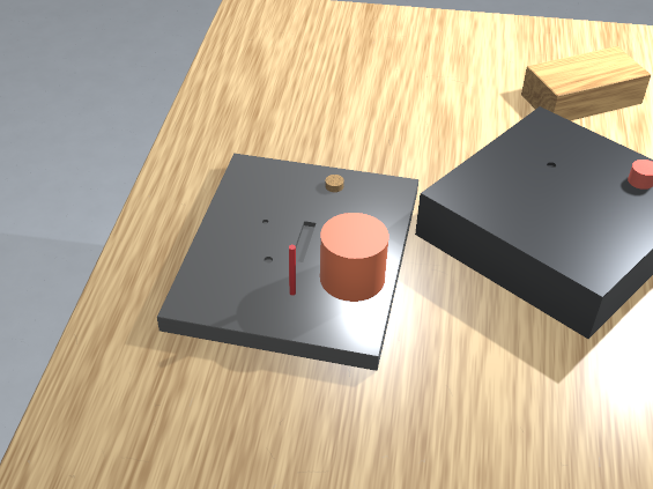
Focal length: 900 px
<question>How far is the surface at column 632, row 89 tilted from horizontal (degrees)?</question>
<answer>about 90°</answer>
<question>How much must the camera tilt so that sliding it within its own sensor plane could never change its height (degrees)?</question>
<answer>about 47°</answer>
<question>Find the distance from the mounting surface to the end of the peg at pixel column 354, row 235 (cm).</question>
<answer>about 4.7 cm</answer>
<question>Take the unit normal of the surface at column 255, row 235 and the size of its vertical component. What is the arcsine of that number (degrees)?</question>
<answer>about 90°</answer>
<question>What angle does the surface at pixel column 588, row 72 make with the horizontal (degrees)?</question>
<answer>about 0°</answer>
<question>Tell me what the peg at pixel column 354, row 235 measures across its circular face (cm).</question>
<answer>about 5.3 cm</answer>
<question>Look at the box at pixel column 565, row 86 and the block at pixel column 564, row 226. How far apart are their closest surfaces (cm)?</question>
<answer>about 4.3 cm</answer>
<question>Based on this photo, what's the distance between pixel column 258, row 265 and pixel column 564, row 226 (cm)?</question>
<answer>about 25.0 cm</answer>
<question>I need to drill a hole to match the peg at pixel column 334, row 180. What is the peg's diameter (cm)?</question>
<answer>about 1.7 cm</answer>
